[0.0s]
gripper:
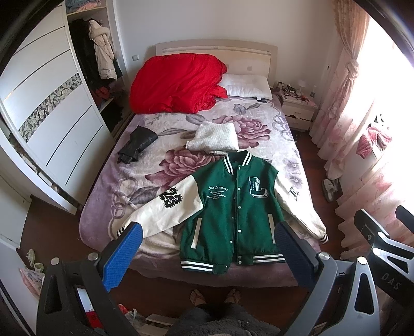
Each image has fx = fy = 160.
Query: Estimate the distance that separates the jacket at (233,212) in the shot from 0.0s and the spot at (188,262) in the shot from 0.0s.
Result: 9.3 inches
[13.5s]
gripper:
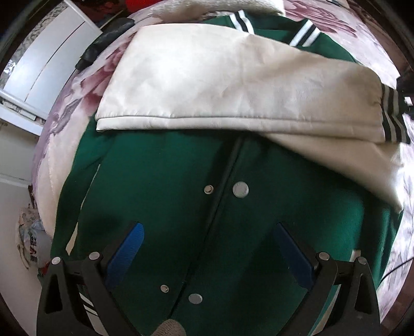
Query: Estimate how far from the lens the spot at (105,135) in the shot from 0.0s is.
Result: 44.1 inches
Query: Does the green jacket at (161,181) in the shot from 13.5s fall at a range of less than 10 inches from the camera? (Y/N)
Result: Y
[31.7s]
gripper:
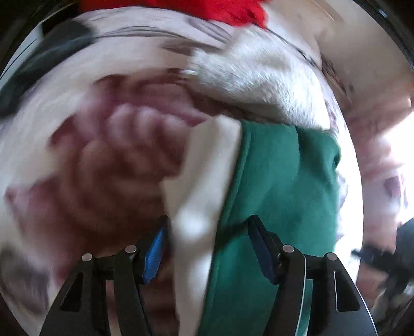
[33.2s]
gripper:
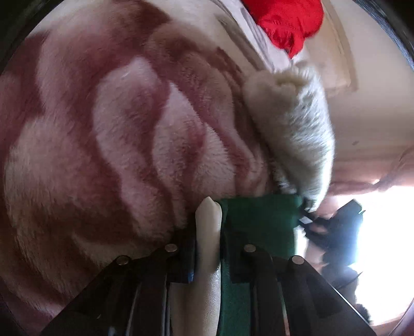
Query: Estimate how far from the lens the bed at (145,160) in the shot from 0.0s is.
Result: 28.6 inches
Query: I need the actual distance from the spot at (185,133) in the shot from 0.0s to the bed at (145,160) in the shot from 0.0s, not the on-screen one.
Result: 10.4 inches
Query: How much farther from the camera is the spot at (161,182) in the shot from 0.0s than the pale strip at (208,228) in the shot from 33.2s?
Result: 21.9 inches
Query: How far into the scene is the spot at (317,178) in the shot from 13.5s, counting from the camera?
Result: 4.6 inches
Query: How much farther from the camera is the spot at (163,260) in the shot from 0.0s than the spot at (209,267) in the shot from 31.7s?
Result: 14.6 inches
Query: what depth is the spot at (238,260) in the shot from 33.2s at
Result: 2.7 inches
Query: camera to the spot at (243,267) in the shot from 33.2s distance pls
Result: 2.5 inches
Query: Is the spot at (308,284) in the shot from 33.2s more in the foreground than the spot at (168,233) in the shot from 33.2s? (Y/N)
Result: Y
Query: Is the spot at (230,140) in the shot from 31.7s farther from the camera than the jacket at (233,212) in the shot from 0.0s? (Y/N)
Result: N
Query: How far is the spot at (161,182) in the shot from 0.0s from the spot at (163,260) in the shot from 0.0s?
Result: 12.5 inches
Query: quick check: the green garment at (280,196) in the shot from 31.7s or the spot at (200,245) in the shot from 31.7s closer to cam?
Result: the spot at (200,245) in the shot from 31.7s
